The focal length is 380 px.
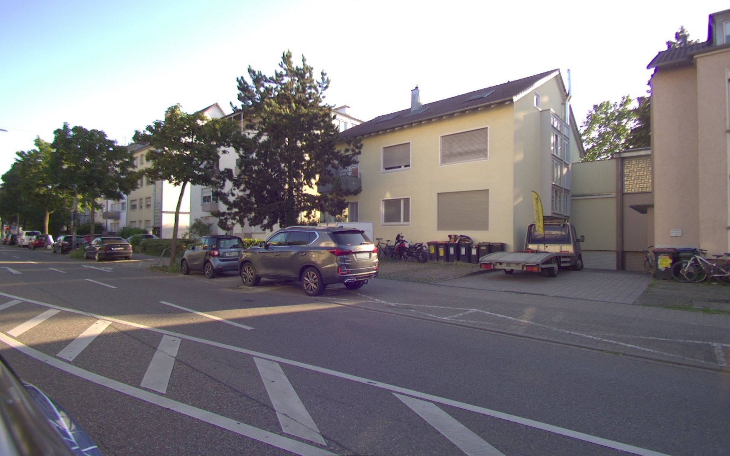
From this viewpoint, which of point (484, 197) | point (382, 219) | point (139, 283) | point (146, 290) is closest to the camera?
point (146, 290)

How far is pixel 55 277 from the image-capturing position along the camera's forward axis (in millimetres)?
13054

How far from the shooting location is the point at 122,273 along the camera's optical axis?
608 inches

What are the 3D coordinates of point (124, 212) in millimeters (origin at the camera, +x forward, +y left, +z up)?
(52458, 32405, 1869)

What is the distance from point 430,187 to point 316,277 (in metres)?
12.6

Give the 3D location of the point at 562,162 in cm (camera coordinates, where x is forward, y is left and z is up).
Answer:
(2246, -1206, 369)

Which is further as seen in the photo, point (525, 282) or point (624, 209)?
point (624, 209)

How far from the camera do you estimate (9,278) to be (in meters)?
12.3

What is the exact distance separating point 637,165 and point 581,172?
3.13 metres

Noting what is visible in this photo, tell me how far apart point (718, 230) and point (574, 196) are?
14.1 meters

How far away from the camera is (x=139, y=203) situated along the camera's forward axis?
48795mm

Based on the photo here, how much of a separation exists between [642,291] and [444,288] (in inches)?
219

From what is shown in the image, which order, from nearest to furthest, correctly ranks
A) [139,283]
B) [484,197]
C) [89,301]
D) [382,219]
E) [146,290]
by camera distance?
[89,301], [146,290], [139,283], [484,197], [382,219]

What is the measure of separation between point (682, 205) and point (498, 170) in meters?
7.03

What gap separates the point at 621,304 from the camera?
855 centimetres

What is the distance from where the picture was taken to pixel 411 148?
2167 centimetres

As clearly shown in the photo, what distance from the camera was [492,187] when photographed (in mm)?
18475

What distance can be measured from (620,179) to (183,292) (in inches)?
1013

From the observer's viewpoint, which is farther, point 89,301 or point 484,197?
point 484,197

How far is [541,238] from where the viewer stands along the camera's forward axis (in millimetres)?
17162

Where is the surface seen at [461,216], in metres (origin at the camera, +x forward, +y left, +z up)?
(19.67, -5.28, 0.52)

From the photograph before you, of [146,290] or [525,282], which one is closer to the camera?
[146,290]

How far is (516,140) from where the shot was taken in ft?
59.7
